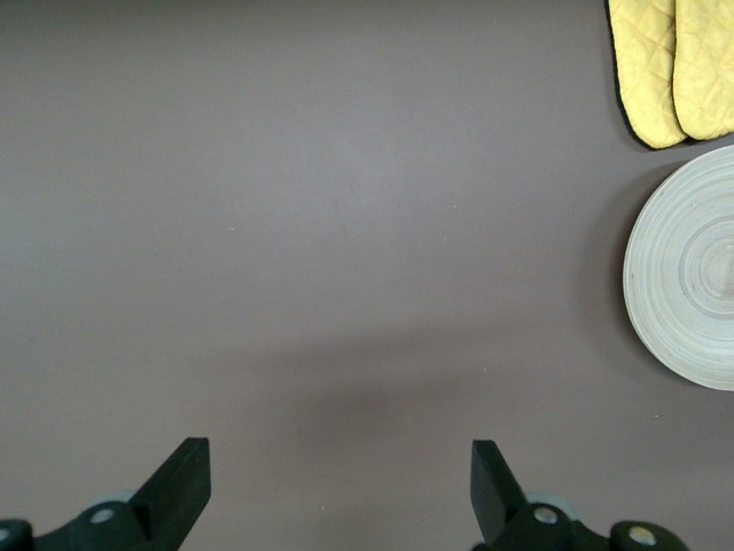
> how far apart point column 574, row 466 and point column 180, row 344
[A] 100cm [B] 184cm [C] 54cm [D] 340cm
C
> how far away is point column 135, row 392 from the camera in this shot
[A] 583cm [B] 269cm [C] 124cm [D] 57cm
D
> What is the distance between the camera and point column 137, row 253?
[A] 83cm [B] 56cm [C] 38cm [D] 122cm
B
